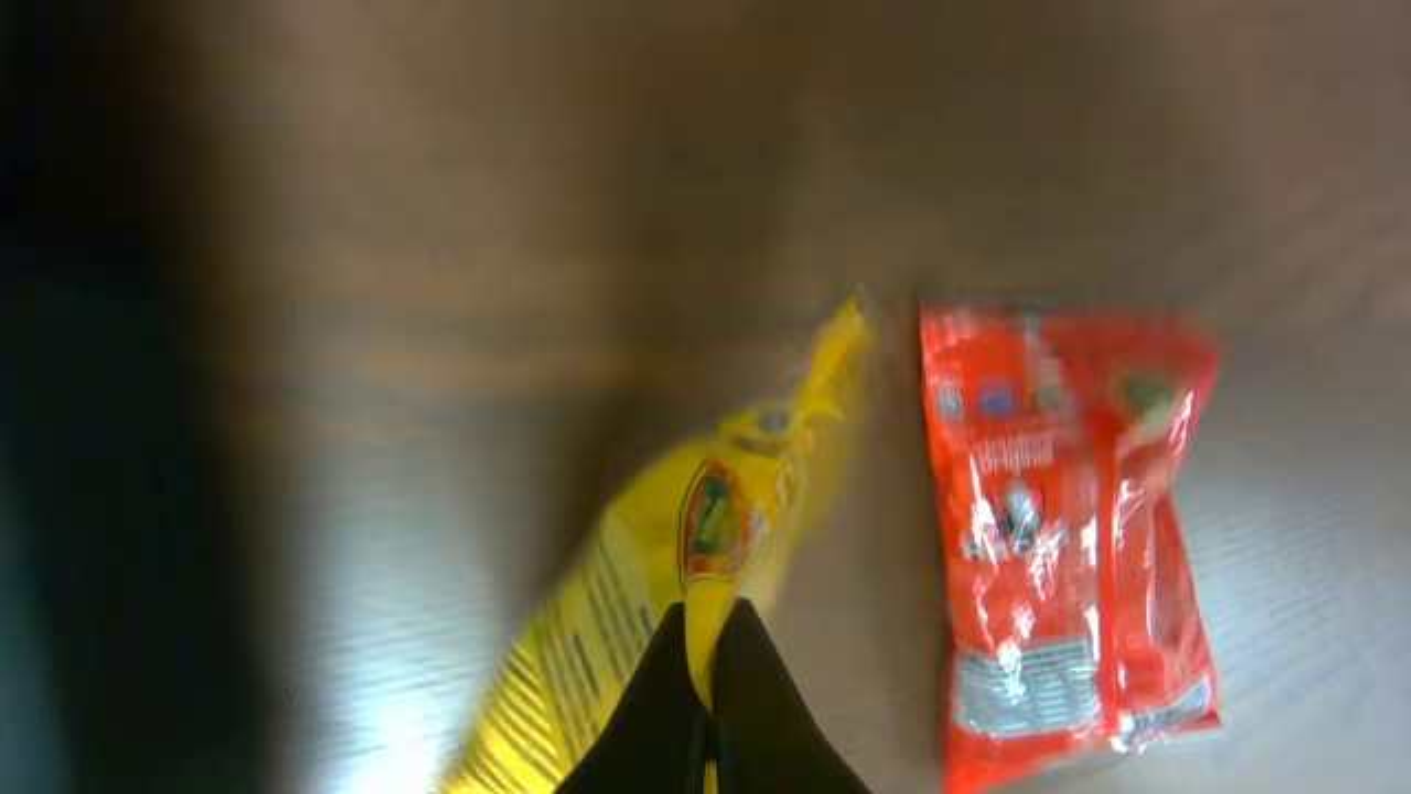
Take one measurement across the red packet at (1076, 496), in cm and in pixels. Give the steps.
Actual size ≈ 15.3 cm
Opposite edges: (1066, 317), (1091, 750)
Size in pixels = √((1091 - 1066)² + (750 - 317)²) = 434 px
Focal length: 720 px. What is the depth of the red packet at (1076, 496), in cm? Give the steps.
Distance = focal length × actual size / size in pixels = 720 × 15.3 / 434 = 25.4 cm
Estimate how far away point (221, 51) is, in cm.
18.3
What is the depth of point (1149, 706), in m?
0.25
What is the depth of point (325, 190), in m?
0.19
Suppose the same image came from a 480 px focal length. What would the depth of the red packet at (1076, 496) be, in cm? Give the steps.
Distance = focal length × actual size / size in pixels = 480 × 15.3 / 434 = 16.9 cm
